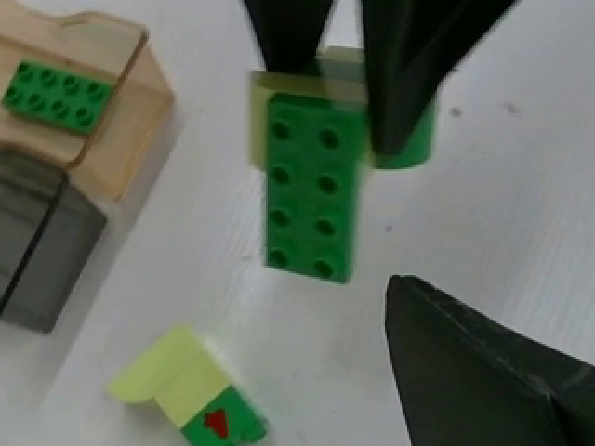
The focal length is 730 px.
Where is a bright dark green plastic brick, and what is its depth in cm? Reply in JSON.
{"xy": [60, 99], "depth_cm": 41.4}
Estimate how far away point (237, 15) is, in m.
0.421
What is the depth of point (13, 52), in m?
0.448
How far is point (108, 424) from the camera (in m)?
0.365
